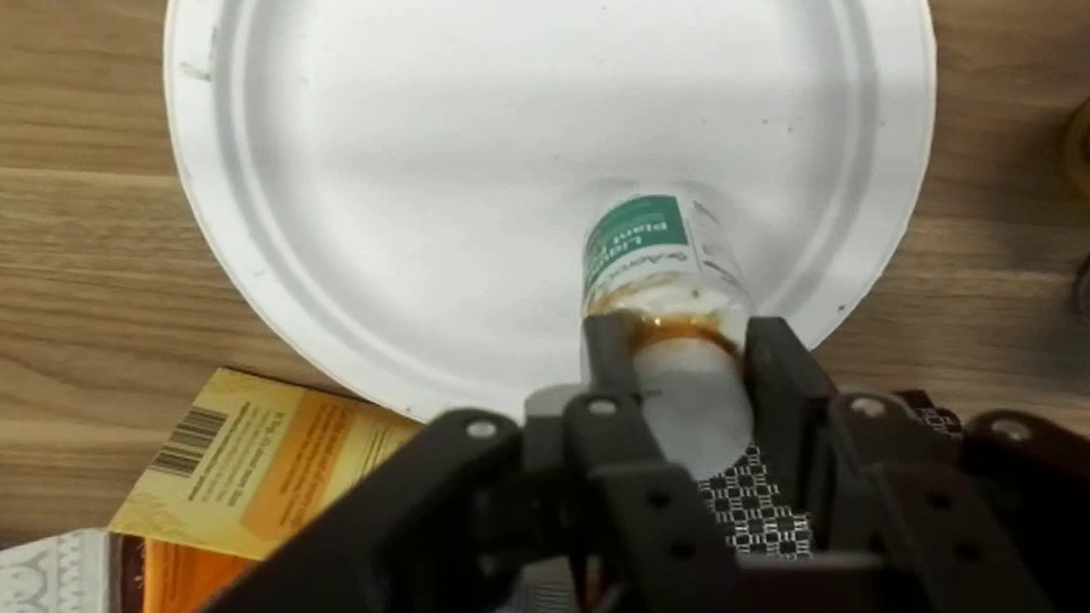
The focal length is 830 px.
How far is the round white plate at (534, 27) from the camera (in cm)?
23.6
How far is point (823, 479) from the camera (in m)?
0.129
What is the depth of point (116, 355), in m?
0.308
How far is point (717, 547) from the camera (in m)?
0.090
